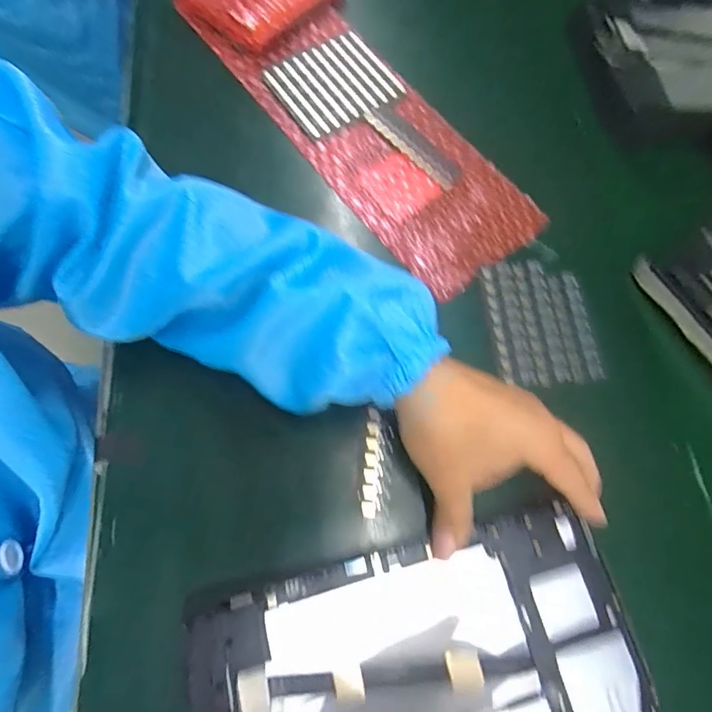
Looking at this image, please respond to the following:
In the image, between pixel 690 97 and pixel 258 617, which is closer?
pixel 258 617

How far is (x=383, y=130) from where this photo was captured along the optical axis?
362mm

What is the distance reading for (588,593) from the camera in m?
0.25

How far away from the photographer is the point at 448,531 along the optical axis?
0.24 metres

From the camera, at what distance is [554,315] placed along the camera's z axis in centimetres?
31.8

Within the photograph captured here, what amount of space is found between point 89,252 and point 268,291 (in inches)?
4.40

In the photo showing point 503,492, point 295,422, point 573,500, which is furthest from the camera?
point 295,422

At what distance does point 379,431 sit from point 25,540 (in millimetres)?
241

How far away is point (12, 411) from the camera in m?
0.23

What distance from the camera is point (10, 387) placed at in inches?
8.93

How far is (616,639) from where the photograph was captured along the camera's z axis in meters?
0.24

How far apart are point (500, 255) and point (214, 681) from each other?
1.073 feet

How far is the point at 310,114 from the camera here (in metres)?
0.37

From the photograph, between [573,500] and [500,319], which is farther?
[500,319]

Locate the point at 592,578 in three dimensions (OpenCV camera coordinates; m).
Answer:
(0.138, 0.130, 0.254)

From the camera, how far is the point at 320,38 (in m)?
0.40

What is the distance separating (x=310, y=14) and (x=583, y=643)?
0.52 metres

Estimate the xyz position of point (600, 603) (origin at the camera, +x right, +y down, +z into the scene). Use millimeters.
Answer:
(140, 142, 250)

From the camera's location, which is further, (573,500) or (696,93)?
(696,93)

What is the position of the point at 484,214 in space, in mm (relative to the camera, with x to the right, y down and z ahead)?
(100, -111, 341)

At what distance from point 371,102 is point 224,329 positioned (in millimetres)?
258

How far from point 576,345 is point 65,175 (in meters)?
0.33

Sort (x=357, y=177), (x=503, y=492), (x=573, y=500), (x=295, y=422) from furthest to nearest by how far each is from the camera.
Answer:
(x=357, y=177)
(x=295, y=422)
(x=503, y=492)
(x=573, y=500)
